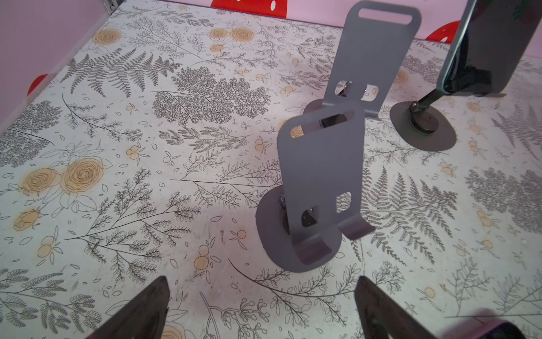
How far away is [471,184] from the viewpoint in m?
0.223

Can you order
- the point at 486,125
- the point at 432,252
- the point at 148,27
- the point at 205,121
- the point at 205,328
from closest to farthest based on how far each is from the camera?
1. the point at 205,328
2. the point at 432,252
3. the point at 205,121
4. the point at 486,125
5. the point at 148,27

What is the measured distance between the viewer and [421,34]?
0.383m

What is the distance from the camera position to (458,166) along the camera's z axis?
23.3cm

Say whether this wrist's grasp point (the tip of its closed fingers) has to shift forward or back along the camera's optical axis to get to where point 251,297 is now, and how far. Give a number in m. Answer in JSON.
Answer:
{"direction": "forward", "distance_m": 0.068}

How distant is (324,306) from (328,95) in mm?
184

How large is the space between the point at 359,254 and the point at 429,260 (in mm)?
69

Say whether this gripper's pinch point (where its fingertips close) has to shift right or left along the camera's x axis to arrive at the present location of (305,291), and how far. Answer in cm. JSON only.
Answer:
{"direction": "right", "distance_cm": 3.7}

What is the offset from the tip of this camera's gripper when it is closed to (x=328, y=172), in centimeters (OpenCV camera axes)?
(4.1, -5.4, 2.5)

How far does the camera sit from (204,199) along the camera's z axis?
198 millimetres

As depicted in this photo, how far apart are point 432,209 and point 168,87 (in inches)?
13.97

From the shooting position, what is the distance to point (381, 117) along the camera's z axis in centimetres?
26.2

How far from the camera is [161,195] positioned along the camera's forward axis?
0.197 meters

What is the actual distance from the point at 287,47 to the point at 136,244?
13.31 inches

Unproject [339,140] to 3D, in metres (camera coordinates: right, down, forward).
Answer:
(0.046, -0.021, 0.114)

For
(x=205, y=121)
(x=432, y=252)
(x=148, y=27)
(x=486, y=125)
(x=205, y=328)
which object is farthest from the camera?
(x=148, y=27)

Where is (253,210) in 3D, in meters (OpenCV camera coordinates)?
(-0.010, 0.032, 0.195)

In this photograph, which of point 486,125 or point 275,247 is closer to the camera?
point 275,247

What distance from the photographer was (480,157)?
0.241m

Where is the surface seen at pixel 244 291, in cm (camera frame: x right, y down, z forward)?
(-1.6, 9.1, 16.4)

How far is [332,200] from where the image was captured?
0.129 metres

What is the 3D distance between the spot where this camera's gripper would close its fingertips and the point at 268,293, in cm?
8.2

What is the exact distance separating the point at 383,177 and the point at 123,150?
0.302m

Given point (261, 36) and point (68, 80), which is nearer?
point (68, 80)

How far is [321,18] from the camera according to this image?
1.264 ft

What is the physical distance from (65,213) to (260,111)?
0.762 feet
